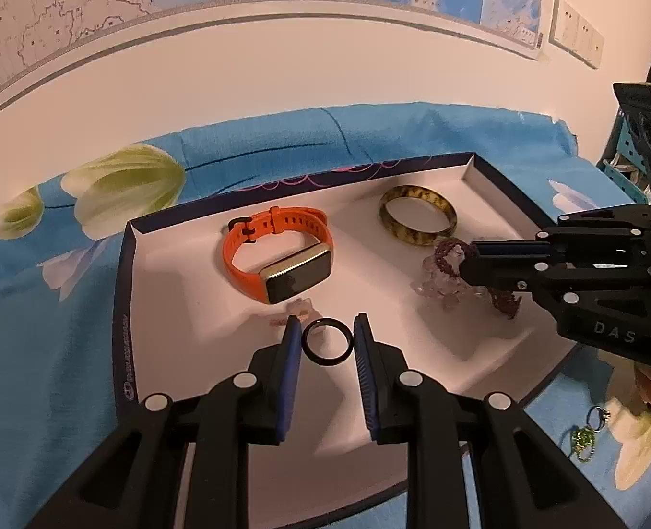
What depth would a depth sensor at the camera report for the spot at pixel (138, 364)? Tell me briefly.
Roughly 4.7 inches.

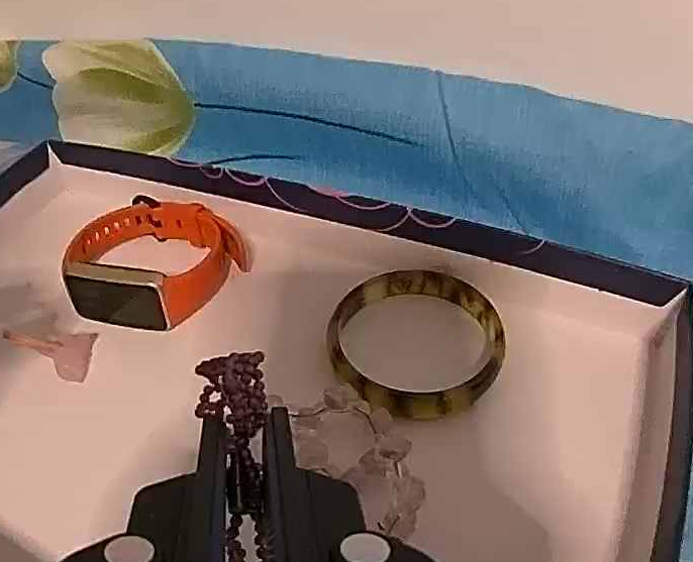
What depth would a depth sensor at the camera report for the spot at pixel (465, 278)? Tell me briefly.
Roughly 8.9 inches.

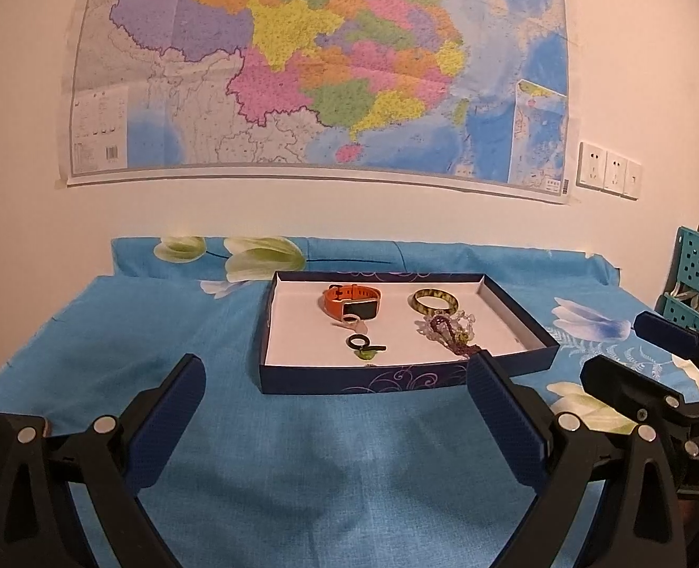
What depth would a depth sensor at the camera report for the spot at pixel (180, 515)? Tell me briefly.
Roughly 5.4 inches.

